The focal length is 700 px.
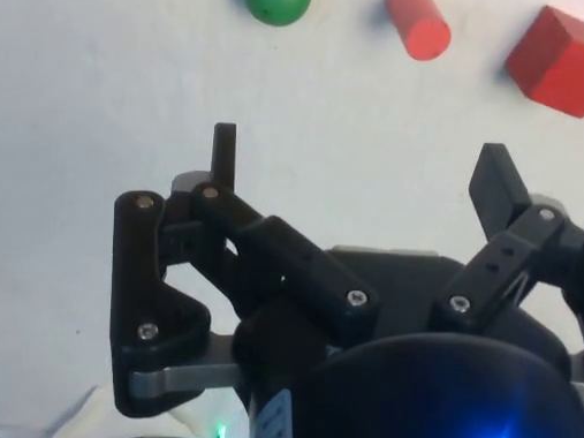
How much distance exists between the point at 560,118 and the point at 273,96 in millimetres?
229

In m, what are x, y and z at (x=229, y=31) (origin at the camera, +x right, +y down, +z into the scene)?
(-0.043, -0.129, 0.491)

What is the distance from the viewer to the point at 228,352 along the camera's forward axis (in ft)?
0.488

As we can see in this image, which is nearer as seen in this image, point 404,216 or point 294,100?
point 294,100

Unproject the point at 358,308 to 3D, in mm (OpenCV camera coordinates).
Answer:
(13, 17, 134)

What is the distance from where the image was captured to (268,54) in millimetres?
506

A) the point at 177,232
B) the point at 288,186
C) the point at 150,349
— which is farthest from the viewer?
the point at 288,186

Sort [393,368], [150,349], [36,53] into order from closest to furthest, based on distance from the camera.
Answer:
[393,368] → [150,349] → [36,53]

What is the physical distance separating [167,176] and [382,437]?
0.480m

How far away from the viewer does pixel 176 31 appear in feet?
1.601

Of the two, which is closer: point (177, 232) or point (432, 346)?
point (432, 346)

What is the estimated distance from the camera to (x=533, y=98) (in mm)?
494

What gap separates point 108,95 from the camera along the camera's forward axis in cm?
51.4

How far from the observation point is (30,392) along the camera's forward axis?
735 millimetres

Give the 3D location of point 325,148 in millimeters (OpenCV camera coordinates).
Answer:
(27, -56, 562)

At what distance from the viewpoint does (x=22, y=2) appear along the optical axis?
465 mm

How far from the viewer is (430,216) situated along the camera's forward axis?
2.036ft

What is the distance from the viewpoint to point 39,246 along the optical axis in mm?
602

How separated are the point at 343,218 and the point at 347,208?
1.2 cm

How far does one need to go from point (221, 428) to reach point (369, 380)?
71.5cm

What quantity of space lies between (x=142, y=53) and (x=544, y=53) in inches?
10.88

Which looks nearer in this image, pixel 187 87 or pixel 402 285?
pixel 402 285

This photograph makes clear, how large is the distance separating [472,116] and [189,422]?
1.507 feet
